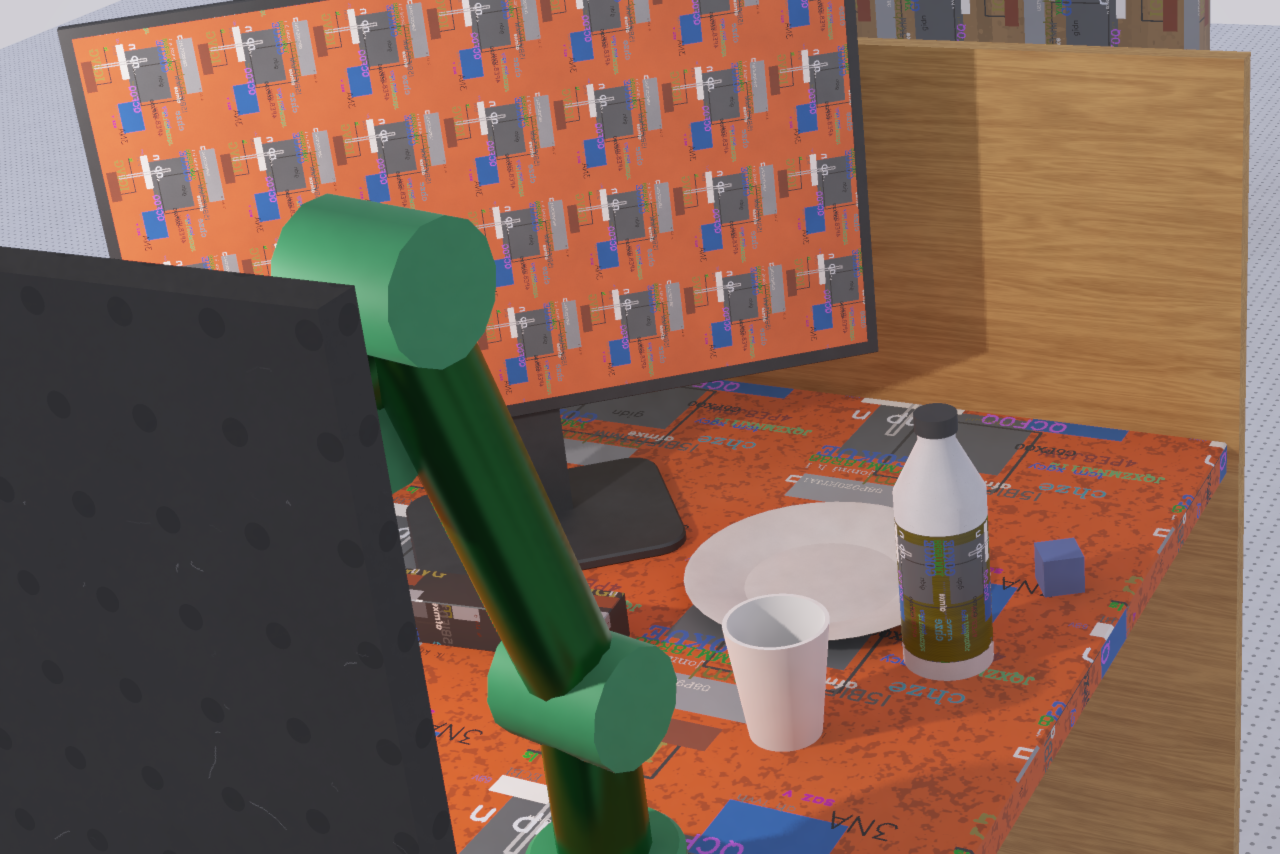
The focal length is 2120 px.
Question: Give me the range from the camera to the bottle at pixel <943, 553>.
Answer: 1.45 meters

Question: Judge whether the cube at pixel <1059, 567> lies more than 2 meters away from the camera.
Answer: no

Question: How far is the bottle at pixel <943, 553> away from the cube at pixel <1059, 567>?
Answer: 0.16 meters

Question: please estimate depth for the monitor at pixel <561, 147>
Answer: 1.63 meters

Question: Is the plate at pixel <806, 563> nearer than 0.71 meters to the camera or not?
Answer: no

Question: As seen in the photo, which lies farther from the camera: the surface at <652, 397> or the surface at <907, 640>?
Answer: the surface at <652, 397>

Question: What's the distance from my viewpoint to the surface at <426, 497>?
Answer: 1.82 meters

Question: Give me the range from the camera to the surface at <639, 87>.
Answer: 1.63 meters

